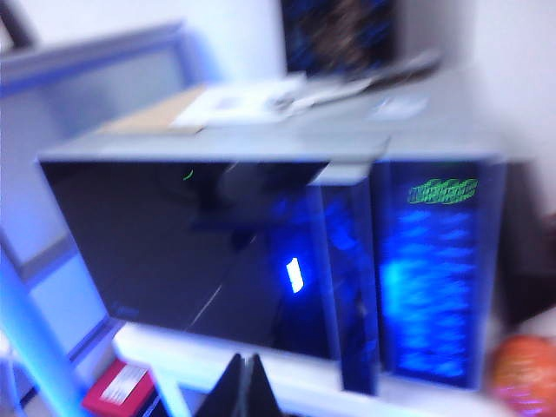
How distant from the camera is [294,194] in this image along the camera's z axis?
0.343 meters

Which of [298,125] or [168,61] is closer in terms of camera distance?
[298,125]

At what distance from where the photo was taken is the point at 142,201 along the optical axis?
0.412 meters

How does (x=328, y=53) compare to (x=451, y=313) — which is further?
(x=328, y=53)

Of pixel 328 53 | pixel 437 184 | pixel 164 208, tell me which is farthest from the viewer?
pixel 328 53

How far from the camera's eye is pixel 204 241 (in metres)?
0.410

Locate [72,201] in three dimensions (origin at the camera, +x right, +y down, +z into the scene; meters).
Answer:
(-0.237, -0.006, 0.447)

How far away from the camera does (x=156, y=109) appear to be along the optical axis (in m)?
0.557

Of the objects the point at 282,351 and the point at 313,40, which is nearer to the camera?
the point at 282,351

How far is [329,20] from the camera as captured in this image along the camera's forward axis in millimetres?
732

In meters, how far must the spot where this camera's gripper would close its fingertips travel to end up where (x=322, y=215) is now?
0.215

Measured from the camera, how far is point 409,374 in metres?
0.387

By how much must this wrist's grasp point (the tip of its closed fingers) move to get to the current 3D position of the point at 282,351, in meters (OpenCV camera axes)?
(0.009, 0.128, 0.357)

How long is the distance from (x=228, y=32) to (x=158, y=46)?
0.161m

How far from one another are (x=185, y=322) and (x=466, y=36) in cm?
58.3

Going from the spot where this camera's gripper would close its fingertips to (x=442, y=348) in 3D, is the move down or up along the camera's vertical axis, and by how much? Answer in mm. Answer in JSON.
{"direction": "down", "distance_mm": 92}

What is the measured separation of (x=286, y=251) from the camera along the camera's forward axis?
0.375 metres

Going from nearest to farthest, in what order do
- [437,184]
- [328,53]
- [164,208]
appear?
1. [437,184]
2. [164,208]
3. [328,53]

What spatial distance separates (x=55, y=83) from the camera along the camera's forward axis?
628 mm

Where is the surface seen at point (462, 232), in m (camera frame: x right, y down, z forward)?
(0.139, 0.019, 0.306)

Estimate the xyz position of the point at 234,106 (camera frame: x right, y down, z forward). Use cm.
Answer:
(-6.1, -12.9, 50.5)

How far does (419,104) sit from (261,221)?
0.201 metres

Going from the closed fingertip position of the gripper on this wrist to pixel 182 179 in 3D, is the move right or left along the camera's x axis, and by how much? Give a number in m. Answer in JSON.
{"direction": "left", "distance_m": 0.088}

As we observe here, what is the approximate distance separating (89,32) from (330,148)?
976 millimetres

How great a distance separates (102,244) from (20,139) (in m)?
0.252

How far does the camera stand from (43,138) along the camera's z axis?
617 mm

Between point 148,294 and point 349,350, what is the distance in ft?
0.848
